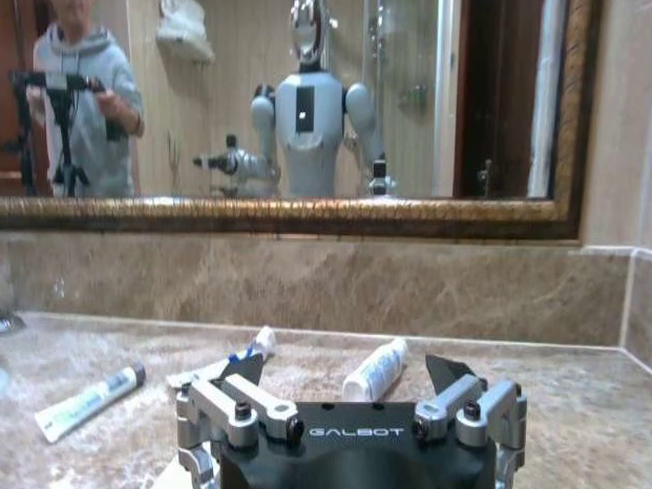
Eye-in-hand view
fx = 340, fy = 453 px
* **nearer item, pixel [213, 117] vs pixel [569, 298]:** pixel [569, 298]
* **pixel [183, 296] compared to pixel [526, 347], nearer:** pixel [526, 347]
* **nearer the camera, pixel [191, 85] or pixel [611, 448]:** pixel [611, 448]
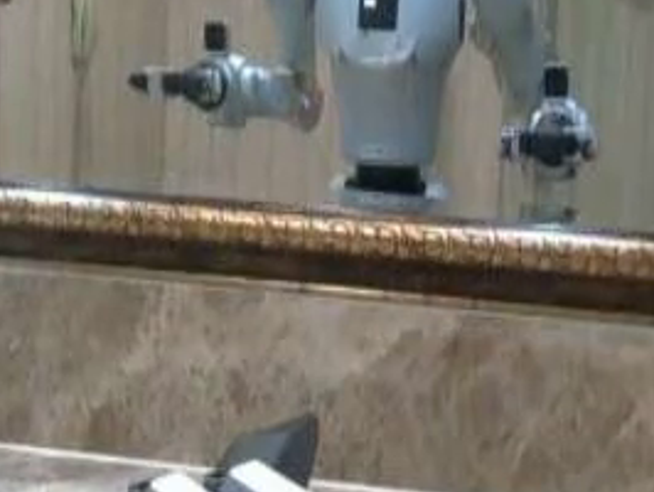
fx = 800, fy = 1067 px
* **nearer item, pixel [143, 40] vs pixel [148, 397]:** pixel [148, 397]
* **pixel [342, 476] compared to pixel [311, 62], nearer:** pixel [342, 476]
* **nearer the camera, pixel [119, 215] or pixel [517, 15]:** pixel [119, 215]
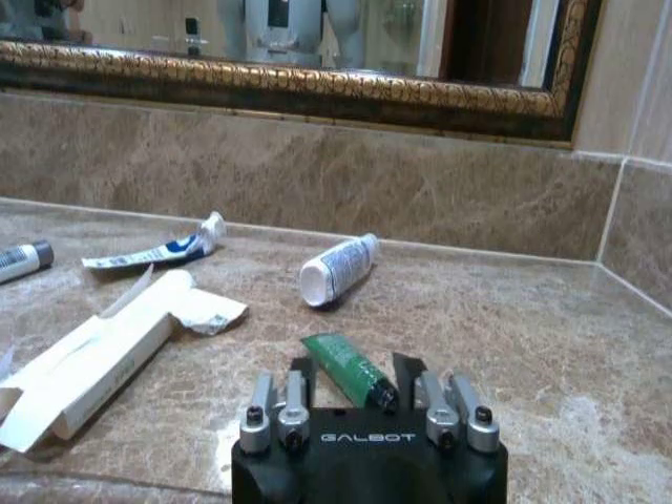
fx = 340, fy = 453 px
* **nearer item, pixel [237, 68] vs pixel [204, 394]:** pixel [204, 394]
* **pixel [437, 215] compared to pixel [66, 324], nearer:** pixel [66, 324]
* **nearer the camera, pixel [591, 28] or pixel [557, 230]:** pixel [591, 28]
